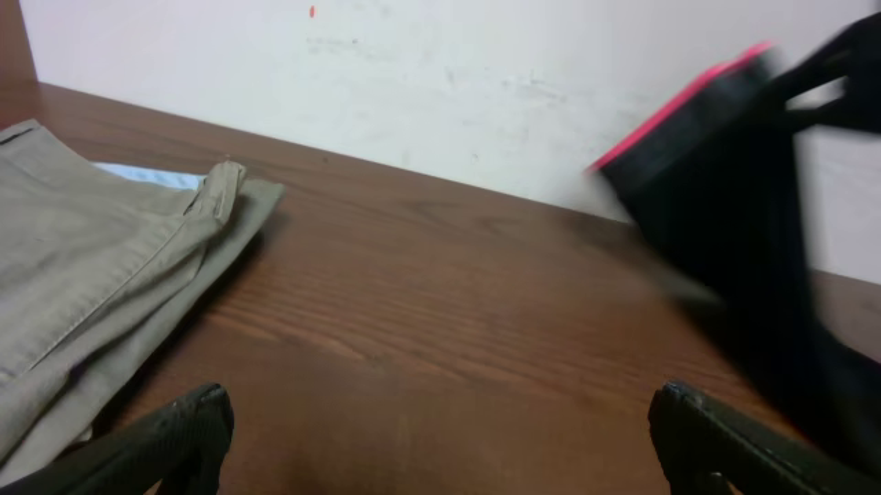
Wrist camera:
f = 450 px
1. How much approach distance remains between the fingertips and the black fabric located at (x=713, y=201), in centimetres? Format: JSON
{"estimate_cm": 28.6}
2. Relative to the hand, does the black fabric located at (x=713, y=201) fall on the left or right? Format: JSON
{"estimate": "right"}
